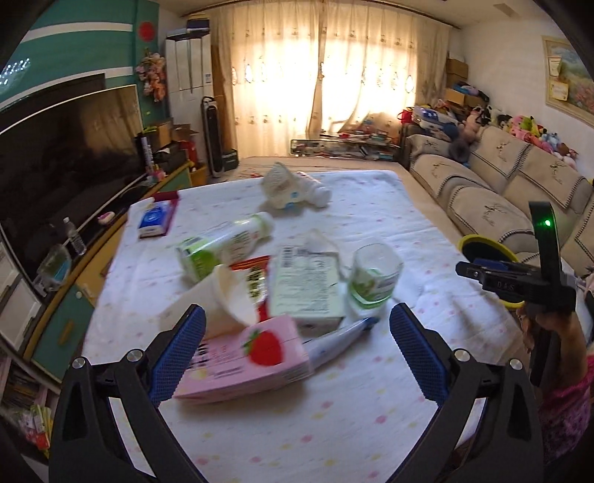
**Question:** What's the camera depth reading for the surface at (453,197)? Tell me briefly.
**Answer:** Around 4.3 ft.

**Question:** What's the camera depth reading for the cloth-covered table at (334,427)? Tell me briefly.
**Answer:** Around 0.5 ft.

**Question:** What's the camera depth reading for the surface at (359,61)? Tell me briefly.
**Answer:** Around 6.4 ft.

